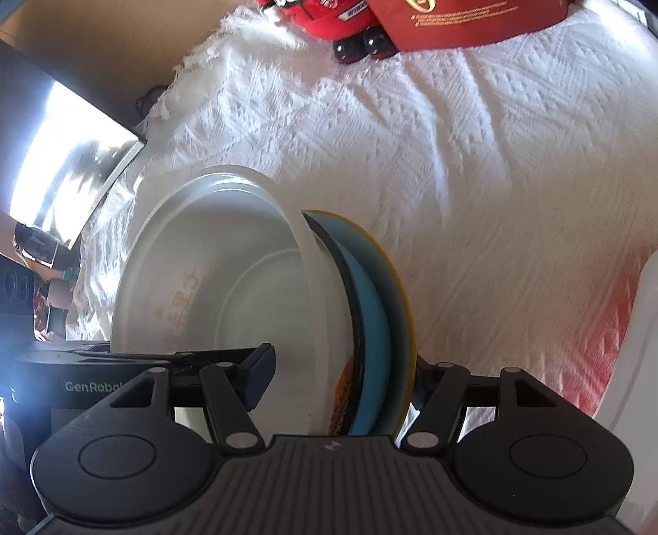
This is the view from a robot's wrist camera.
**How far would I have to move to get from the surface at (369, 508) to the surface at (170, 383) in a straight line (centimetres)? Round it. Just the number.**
6

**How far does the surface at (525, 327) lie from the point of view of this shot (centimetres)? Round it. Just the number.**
14

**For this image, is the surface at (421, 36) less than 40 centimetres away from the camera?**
yes

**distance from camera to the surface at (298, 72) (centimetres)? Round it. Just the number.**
30

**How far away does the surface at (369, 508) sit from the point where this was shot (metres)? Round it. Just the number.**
0.04

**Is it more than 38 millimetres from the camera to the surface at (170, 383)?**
yes

